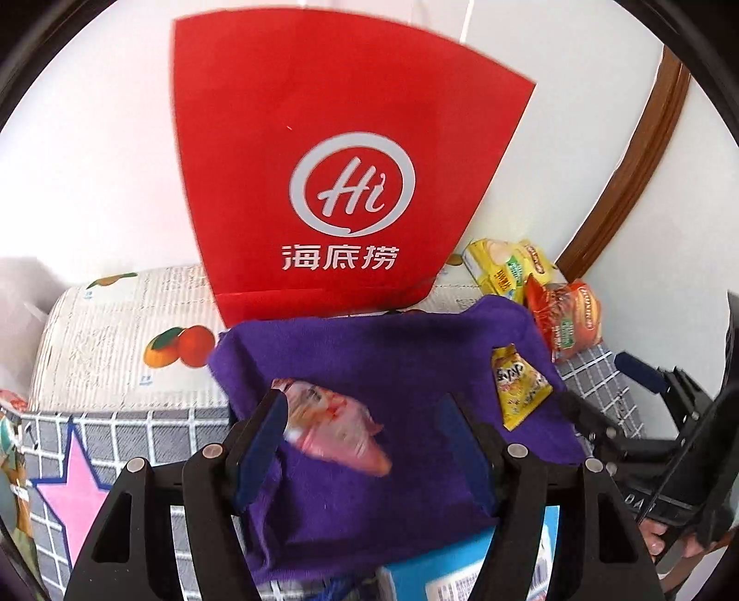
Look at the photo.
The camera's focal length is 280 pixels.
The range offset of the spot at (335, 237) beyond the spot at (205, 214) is 49 mm.
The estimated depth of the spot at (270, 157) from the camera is 140 mm.
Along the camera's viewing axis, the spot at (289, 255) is 212 mm out.
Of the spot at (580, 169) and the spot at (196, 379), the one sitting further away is the spot at (580, 169).
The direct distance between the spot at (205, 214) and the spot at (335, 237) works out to 97 mm.
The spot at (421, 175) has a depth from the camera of 173 mm.
